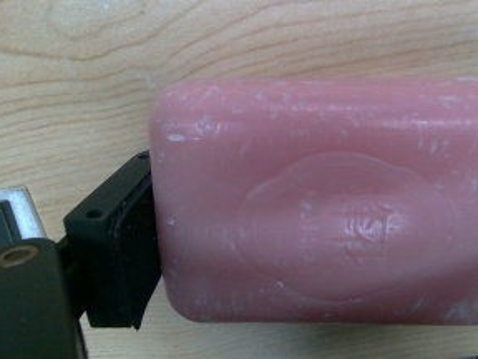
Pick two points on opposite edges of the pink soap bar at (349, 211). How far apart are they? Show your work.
Real size ~ 4.6 cm
Opposite edges: (349, 80), (349, 319)
Size in pixels = 319 - 80 = 239 px
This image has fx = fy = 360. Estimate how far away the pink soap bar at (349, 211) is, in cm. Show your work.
Depth = focal length * real size / size in pixels = 360 * 4.6 / 239 = 6.9 cm
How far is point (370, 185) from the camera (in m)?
0.063
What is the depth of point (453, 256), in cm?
6.8
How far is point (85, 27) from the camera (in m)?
0.088
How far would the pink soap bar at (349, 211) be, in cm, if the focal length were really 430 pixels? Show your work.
Depth = focal length * real size / size in pixels = 430 * 4.6 / 239 = 8.3 cm
